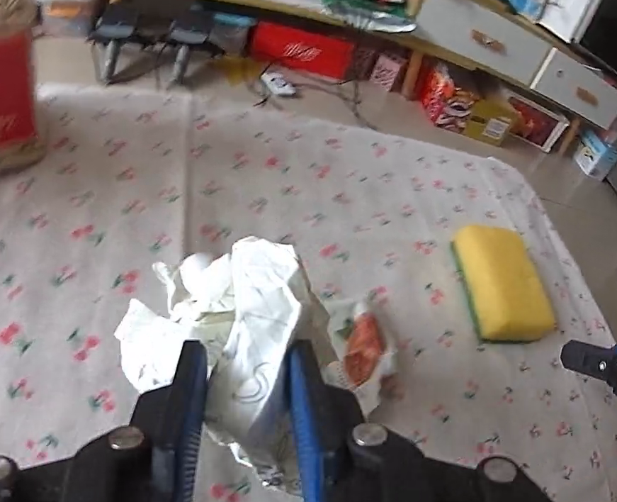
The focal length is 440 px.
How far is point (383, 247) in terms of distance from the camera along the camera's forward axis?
0.994ft

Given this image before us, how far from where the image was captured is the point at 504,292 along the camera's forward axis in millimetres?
273

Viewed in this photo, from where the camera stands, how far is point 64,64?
0.856 meters

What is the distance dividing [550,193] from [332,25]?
82.8cm

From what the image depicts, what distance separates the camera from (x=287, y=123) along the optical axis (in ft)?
1.181

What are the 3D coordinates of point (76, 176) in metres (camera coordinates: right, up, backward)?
(-0.146, 0.048, -0.247)

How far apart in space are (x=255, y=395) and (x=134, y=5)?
109.4 centimetres

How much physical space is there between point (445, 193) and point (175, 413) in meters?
0.341

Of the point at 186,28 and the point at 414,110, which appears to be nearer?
the point at 186,28

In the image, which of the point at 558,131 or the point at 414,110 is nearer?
the point at 414,110

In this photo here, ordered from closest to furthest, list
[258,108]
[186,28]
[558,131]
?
[258,108], [186,28], [558,131]

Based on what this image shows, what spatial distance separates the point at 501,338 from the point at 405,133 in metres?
0.911

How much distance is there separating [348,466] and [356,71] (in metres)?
1.274

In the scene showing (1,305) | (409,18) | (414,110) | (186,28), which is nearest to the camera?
(1,305)

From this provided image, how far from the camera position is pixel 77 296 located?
7.85 inches

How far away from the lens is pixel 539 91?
3.978ft

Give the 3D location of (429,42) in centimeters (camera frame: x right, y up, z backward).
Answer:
(34.7, 56.0, -106.7)

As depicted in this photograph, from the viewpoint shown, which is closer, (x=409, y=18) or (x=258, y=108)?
(x=258, y=108)

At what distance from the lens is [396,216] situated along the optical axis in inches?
13.03

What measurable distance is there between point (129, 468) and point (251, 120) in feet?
1.035

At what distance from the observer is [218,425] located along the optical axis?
4.22 inches

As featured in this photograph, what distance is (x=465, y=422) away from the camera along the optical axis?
0.235m

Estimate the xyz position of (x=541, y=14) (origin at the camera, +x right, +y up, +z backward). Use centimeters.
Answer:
(79.6, 75.4, -113.1)
